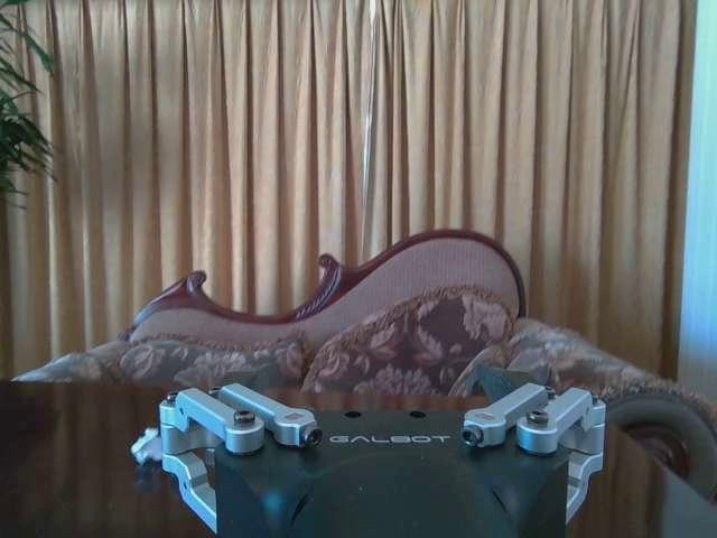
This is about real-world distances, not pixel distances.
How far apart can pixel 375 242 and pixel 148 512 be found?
202.2cm

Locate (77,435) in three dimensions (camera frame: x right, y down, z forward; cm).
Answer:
(-32.0, 19.0, 50.4)

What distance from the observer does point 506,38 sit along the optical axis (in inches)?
89.45

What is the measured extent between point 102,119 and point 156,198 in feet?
1.71

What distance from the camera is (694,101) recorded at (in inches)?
72.05

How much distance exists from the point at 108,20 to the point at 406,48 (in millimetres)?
1618

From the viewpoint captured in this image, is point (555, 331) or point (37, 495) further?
point (555, 331)

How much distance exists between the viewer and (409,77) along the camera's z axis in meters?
2.31

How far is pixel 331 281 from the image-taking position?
1857 millimetres

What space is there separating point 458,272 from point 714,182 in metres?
1.07

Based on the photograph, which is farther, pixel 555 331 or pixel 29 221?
pixel 29 221

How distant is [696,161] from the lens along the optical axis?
5.944 feet

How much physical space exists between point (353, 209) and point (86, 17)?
5.857ft

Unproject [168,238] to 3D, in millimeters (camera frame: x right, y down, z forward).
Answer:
(-1028, -189, 2434)

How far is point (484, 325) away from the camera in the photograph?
59.50 inches

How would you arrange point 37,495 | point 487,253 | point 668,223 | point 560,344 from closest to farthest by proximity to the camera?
point 37,495
point 560,344
point 487,253
point 668,223

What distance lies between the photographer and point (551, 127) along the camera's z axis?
227.7 centimetres

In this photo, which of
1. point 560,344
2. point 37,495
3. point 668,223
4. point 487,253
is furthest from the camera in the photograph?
point 668,223

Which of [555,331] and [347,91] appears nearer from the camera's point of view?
[555,331]

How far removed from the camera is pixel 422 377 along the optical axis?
149.6cm

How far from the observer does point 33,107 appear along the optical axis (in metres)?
2.38

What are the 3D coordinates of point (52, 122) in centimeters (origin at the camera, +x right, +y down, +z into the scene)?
(-165.8, -82.4, 239.1)

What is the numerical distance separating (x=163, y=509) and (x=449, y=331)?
4.102 ft
